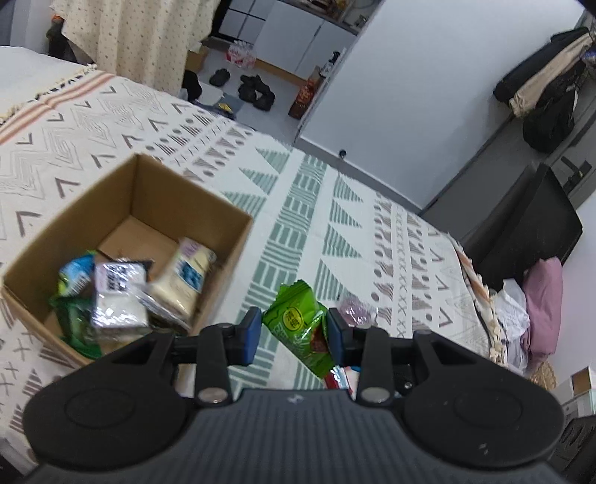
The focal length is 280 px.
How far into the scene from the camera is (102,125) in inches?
15.13

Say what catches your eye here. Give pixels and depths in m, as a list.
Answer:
- green snack packet [298,328]: 0.141 m
- patterned cloth [335,231]: 0.465 m
- dark chair [528,227]: 0.542 m
- open cardboard box [227,220]: 0.276 m
- purple packet [357,311]: 0.365 m
- red packet [337,377]: 0.286 m

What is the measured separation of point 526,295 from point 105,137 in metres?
1.066

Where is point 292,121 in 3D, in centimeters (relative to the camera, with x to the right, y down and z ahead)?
(-1.2, -84.5, 171.7)

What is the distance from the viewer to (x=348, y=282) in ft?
1.350

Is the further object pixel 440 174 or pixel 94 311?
pixel 440 174

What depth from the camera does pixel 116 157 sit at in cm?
35.9

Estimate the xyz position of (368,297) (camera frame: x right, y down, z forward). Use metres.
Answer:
(0.115, 0.076, 0.410)

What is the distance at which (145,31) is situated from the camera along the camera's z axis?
0.519 meters

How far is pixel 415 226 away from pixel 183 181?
20.59 inches

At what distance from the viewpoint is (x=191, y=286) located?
238mm

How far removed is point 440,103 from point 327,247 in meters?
1.273

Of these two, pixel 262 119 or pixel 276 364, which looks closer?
pixel 276 364

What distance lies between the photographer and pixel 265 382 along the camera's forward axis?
26.3cm

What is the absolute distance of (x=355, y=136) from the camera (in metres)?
1.434

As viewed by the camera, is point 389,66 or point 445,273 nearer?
point 445,273

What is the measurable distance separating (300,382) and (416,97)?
1439 mm

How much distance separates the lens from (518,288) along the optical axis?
57.0cm
